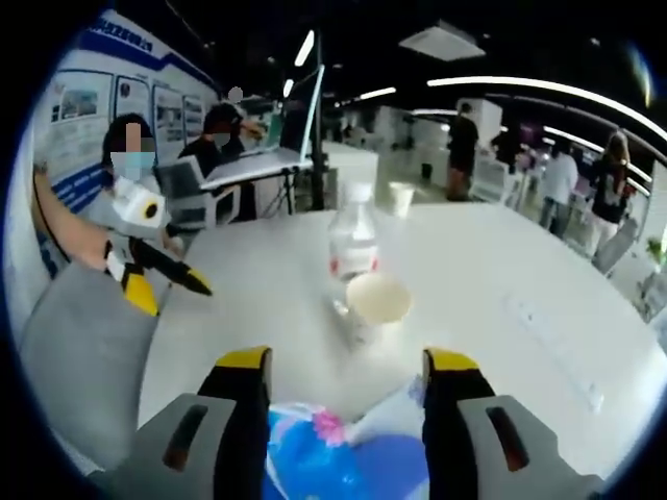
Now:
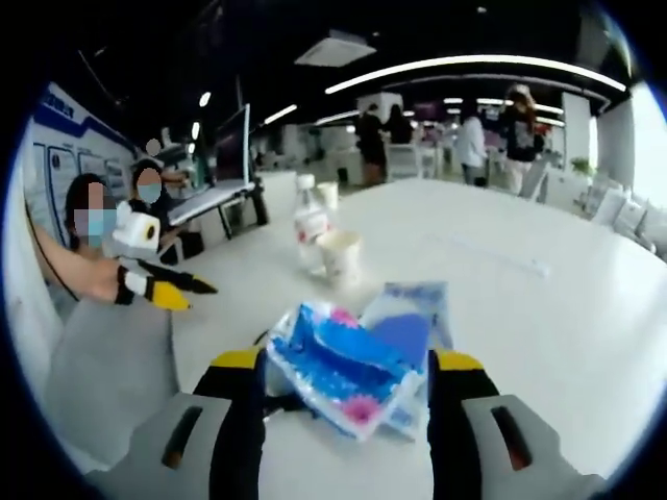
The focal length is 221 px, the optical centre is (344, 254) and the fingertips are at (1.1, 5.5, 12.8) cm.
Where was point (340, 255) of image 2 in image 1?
[369, 326]
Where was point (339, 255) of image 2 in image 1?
[368, 325]
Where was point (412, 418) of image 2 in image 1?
out of view
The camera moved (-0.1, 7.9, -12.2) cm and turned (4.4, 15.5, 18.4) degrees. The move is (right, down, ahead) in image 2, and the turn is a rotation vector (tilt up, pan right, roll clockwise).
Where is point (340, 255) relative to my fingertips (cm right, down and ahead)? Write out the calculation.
Same point in image 1: (369, 326)
Lens distortion: small
Corrected for the turn = (369, 326) rotated by (-4.4, -15.5, -18.4) degrees = (335, 342)
Shift in y = 342 - 255 = 87 px
Pixels from centre = 342 - 254 = 88 px
Depth = (focal length * move down - pixels from centre * move ahead) / shift = (221 * 7.9 - 88 * (-12.2)) / 87 = (1745.9 - (-1073.6)) / 87 = 2819.5 / 87 = 32.4 cm
Right of the camera = (x - centre x) * depth / focal length = (340 - 344) * 32.4 / 221 = -0.6 cm
Down from the camera = (y - centre y) * depth / focal length = (255 - 254) * 32.4 / 221 = 0.1 cm
Offset = (right, down, depth) - fingertips = (-0.6, 0.1, 32.4) - (1.1, 5.5, 12.8) = (-1.7, -5.4, 19.6) cm
Between the fingers? no
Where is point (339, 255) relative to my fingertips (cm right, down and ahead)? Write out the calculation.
Same point in image 1: (368, 325)
Lens distortion: small
Corrected for the turn = (368, 325) rotated by (-4.4, -15.5, -18.4) degrees = (333, 342)
Shift in y = 342 - 255 = 87 px
Pixels from centre = 342 - 254 = 88 px
Depth = (focal length * move down - pixels from centre * move ahead) / shift = (221 * 7.9 - 88 * (-12.2)) / 87 = (1745.9 - (-1073.6)) / 87 = 2819.5 / 87 = 32.4 cm
Right of the camera = (x - centre x) * depth / focal length = (339 - 344) * 32.4 / 221 = -0.7 cm
Down from the camera = (y - centre y) * depth / focal length = (255 - 254) * 32.4 / 221 = 0.1 cm
Offset = (right, down, depth) - fingertips = (-0.7, 0.1, 32.4) - (1.1, 5.5, 12.8) = (-1.8, -5.4, 19.6) cm
Between the fingers? no
